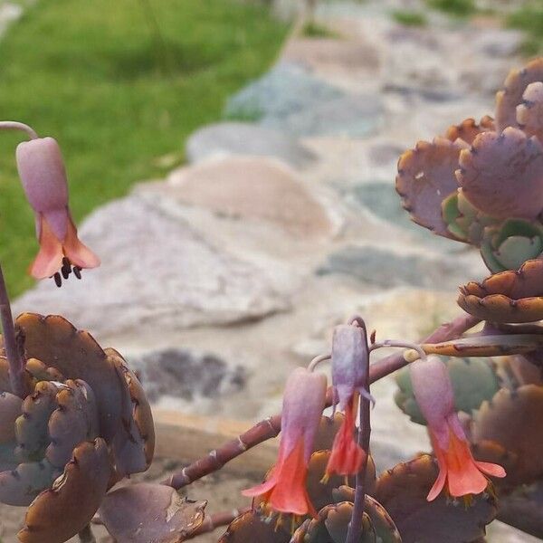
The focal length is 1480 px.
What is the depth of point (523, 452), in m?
0.443
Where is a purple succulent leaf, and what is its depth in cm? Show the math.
Pixel: (75, 362)
Opposite edges: (30, 313), (119, 423)
Size in the image = √((119 − 30)² + (423 − 313)²) = 141 px
Physical size ≈ 3.7 cm
Depth = focal length × physical size / size in the image = 1480 × 3.7 / 141 = 38.8 cm
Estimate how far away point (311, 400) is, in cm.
33.7
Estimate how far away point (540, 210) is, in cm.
41.2
